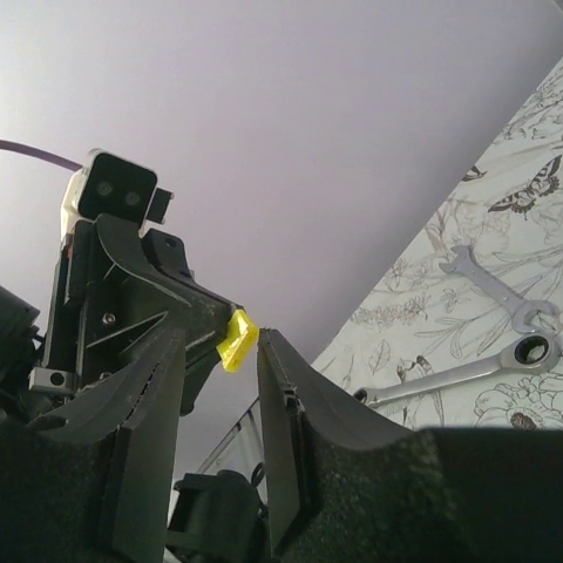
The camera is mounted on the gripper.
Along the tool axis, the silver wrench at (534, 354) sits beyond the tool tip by 0.123 m.
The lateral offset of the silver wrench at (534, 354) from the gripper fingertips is 0.270 m right.
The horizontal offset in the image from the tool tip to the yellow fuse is 0.011 m right.
